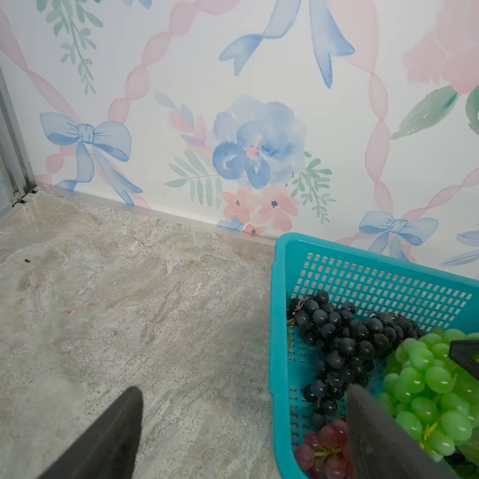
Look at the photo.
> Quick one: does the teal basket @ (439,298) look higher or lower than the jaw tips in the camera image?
higher
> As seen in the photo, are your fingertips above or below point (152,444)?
above
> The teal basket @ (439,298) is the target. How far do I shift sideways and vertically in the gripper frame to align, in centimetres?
right: 28.0 cm / down: 15.2 cm
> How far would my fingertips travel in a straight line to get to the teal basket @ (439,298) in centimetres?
about 40.5 cm
